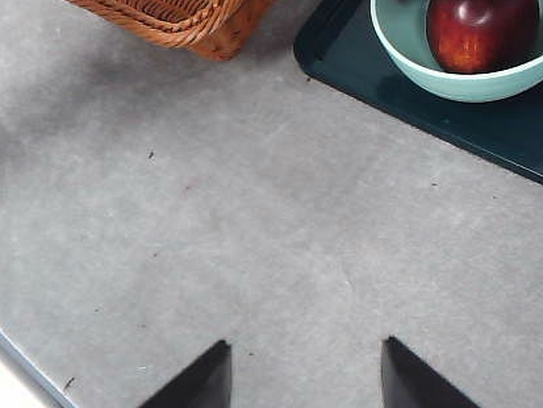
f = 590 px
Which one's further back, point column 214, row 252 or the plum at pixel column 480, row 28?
Point column 214, row 252, it's more distant.

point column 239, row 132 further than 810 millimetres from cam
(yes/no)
No.

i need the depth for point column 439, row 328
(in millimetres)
That's 306 millimetres.

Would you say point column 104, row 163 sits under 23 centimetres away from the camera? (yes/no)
No.

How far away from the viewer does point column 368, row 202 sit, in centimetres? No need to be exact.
Roughly 35 centimetres from the viewpoint.

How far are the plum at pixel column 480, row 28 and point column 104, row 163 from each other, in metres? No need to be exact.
Best guess: 0.27 metres.

